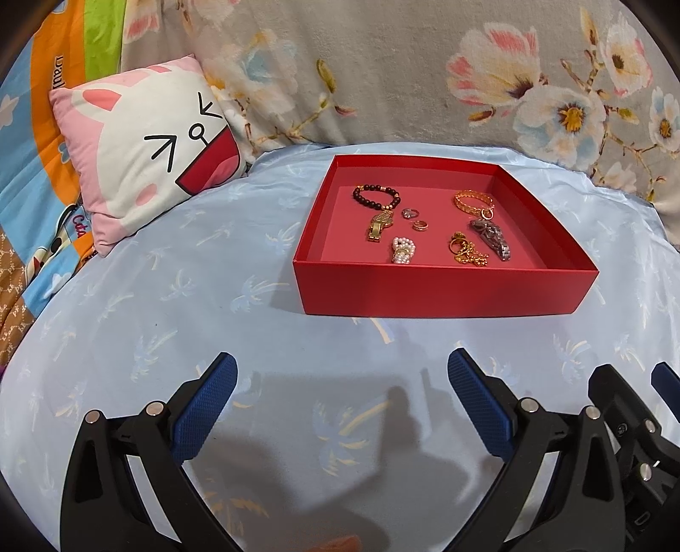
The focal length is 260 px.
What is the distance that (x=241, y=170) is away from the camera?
0.52 metres

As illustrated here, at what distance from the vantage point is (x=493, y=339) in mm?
159

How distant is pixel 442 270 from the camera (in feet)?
0.48

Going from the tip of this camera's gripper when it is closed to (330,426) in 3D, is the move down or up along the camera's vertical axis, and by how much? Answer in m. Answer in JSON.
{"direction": "down", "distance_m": 0.047}

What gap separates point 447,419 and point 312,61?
0.53 meters

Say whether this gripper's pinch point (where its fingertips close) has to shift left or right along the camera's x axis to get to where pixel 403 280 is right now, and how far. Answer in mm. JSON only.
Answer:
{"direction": "right", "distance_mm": 39}

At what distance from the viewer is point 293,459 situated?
0.11 m

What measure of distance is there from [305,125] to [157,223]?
33.9 centimetres

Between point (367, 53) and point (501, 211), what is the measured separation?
33.9 cm

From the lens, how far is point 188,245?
275mm

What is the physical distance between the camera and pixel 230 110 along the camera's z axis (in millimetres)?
462

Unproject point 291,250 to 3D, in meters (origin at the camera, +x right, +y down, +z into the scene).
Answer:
(-0.047, -0.024, 0.251)

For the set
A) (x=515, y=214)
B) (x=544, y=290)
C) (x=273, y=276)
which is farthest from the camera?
(x=515, y=214)

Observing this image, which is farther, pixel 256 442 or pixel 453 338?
pixel 453 338

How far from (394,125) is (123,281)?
1.648ft

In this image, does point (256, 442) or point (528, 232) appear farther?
point (528, 232)

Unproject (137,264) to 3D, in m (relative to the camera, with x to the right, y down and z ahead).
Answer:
(-0.253, -0.014, 0.254)

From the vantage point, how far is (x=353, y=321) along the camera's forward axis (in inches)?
7.17

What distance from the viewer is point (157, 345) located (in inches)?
6.49

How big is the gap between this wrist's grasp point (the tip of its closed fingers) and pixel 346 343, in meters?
0.04

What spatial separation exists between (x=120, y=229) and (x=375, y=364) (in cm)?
41.1

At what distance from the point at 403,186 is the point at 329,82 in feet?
0.83

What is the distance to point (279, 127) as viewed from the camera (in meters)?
0.47

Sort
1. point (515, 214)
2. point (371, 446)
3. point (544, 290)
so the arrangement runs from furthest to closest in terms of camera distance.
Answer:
point (515, 214), point (544, 290), point (371, 446)

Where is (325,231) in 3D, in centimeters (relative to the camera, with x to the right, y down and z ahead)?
(-1.4, -4.4, 25.8)

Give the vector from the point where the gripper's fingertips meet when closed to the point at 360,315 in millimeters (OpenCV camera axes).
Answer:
(15, -7, 52)
